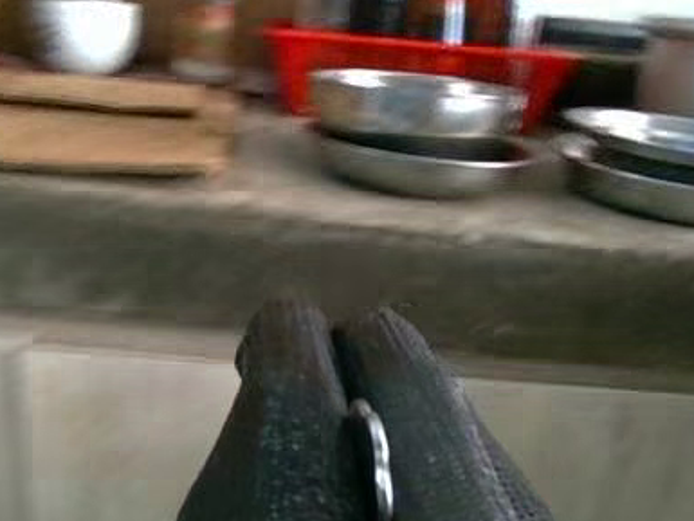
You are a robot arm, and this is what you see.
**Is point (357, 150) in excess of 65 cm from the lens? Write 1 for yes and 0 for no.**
0

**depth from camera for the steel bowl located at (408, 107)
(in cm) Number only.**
44.8

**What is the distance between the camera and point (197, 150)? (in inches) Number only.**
17.7

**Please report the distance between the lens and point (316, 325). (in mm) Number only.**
90

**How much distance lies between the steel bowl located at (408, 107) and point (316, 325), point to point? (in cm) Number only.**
37.4

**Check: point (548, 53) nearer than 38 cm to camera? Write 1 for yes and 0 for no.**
0

